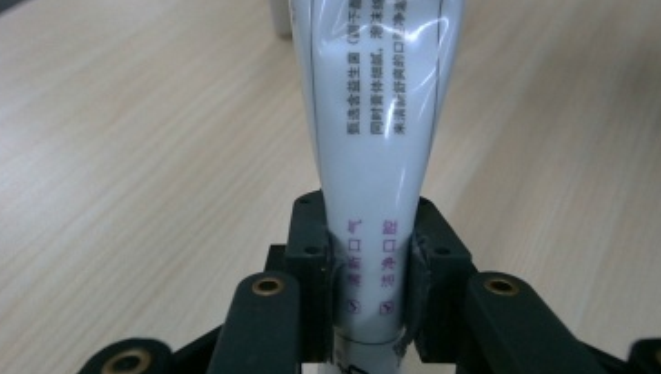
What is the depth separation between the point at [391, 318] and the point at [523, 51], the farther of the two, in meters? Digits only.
0.212

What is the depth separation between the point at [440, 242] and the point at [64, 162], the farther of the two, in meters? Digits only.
0.171

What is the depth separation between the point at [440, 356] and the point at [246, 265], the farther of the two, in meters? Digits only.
0.130

